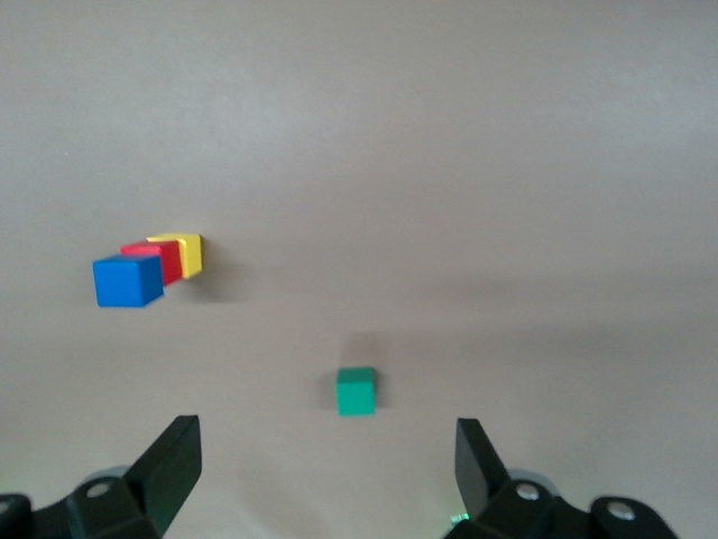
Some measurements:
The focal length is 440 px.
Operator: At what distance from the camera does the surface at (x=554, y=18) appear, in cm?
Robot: 51.5 cm.
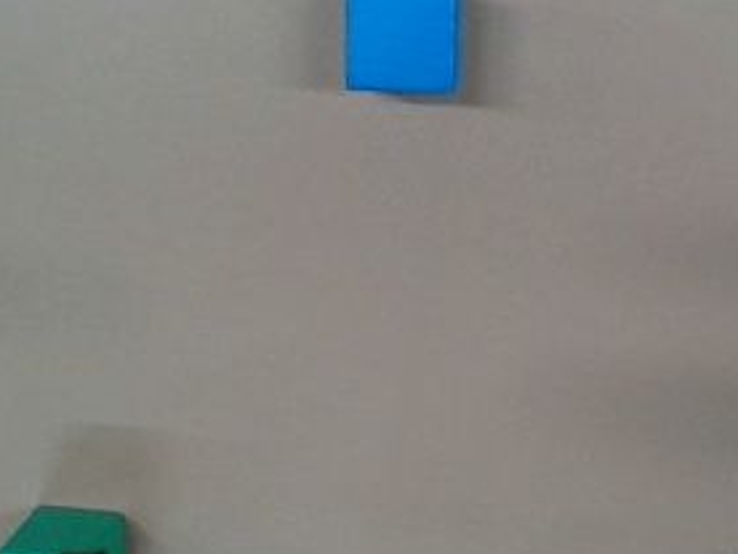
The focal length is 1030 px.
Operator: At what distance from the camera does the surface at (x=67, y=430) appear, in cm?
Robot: 59.9 cm.
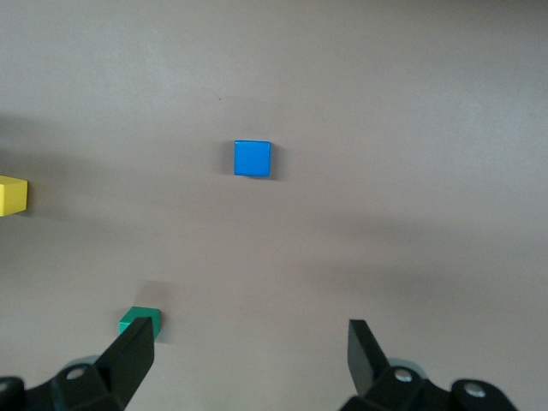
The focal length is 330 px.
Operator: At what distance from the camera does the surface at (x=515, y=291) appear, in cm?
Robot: 56.7 cm.
